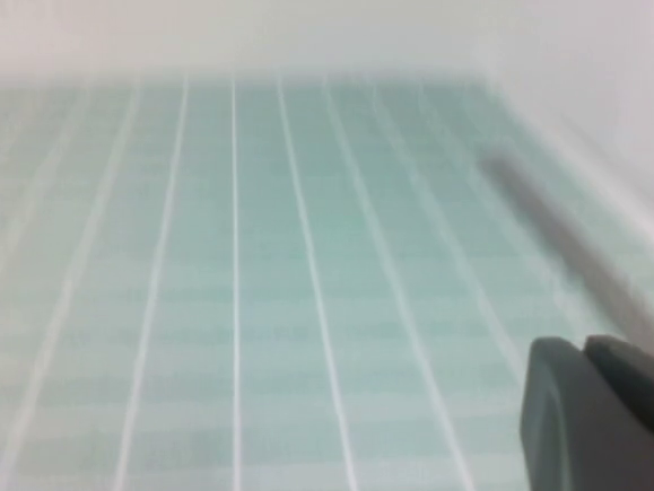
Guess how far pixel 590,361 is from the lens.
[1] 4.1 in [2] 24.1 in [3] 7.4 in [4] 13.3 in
[1]
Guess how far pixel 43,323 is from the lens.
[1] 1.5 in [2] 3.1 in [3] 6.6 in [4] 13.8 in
[4]
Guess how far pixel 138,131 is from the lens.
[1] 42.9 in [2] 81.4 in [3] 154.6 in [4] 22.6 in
[4]
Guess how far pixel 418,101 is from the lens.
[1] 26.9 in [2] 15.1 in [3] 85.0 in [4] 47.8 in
[1]
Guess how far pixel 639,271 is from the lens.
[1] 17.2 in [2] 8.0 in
[1]
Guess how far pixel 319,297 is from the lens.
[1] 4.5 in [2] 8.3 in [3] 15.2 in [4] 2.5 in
[3]
